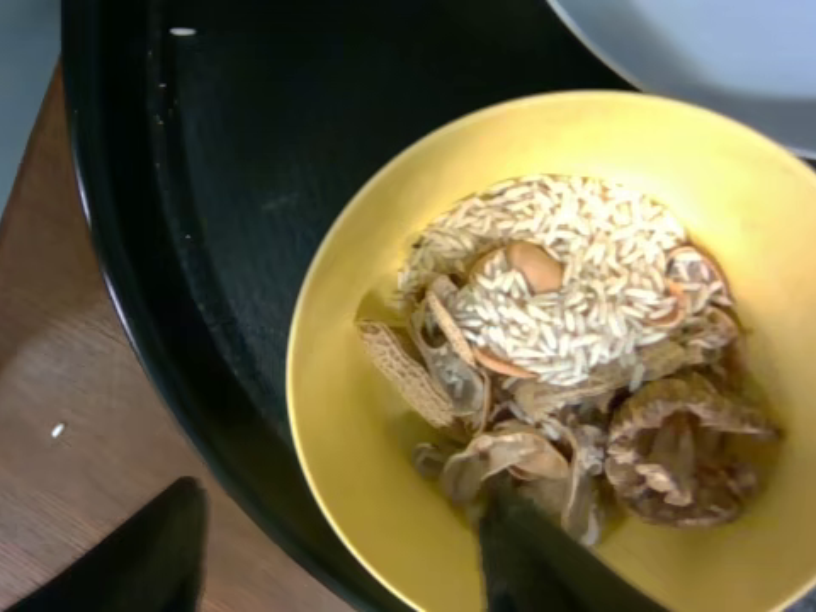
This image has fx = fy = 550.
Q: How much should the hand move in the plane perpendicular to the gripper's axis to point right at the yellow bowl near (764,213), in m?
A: right 0.087 meters and up 0.042 meters
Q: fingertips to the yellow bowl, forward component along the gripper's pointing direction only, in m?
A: 0.038 meters
